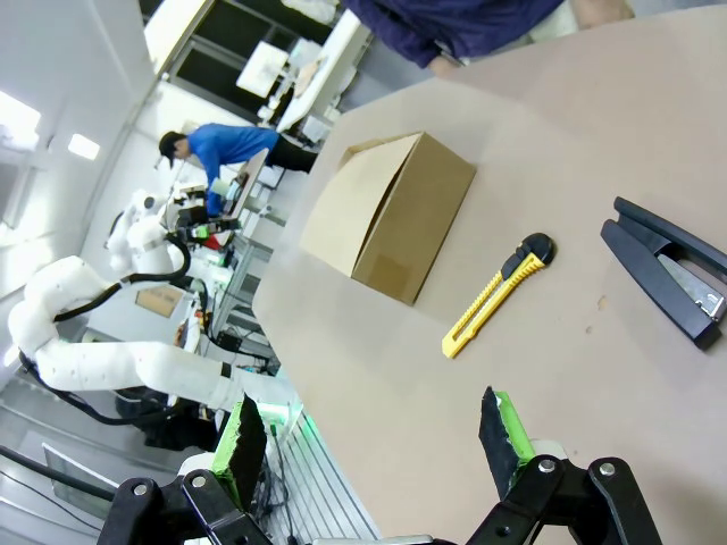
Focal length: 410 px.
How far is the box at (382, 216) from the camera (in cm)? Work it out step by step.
Real span: about 18.2 cm
Endpoints: (352, 278), (424, 133)
Span in pixels = sqrt((424 - 352)^2 + (278 - 133)^2) = 162 px
Depth = focal length * real span / span in pixels = 410 * 18.2 / 162 = 46.1 cm
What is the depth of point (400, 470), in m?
0.392
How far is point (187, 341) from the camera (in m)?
2.457
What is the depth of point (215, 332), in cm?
229.3
